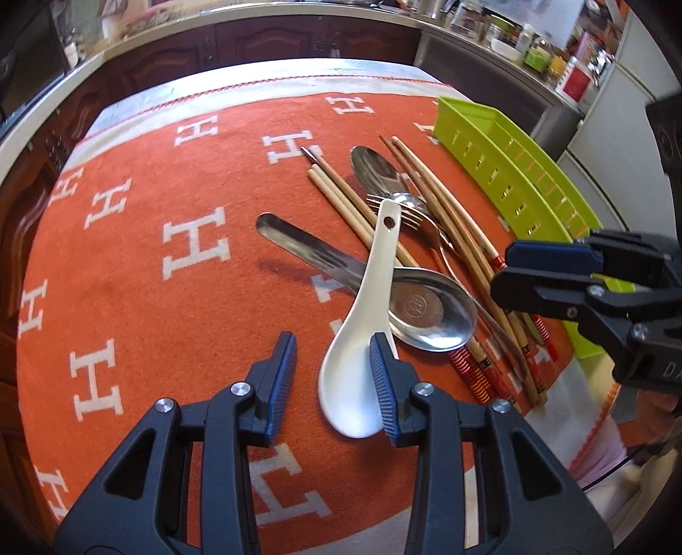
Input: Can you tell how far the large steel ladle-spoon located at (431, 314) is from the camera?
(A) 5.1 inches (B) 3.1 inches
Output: A
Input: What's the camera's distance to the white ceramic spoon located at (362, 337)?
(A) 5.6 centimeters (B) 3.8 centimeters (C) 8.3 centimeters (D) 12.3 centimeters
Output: D
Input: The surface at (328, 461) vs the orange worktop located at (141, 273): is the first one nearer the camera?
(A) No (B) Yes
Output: B
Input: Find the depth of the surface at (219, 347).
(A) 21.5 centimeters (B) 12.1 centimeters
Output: B
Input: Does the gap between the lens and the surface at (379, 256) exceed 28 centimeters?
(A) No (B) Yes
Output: A
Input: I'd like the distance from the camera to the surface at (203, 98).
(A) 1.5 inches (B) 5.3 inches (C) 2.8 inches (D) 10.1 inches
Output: D
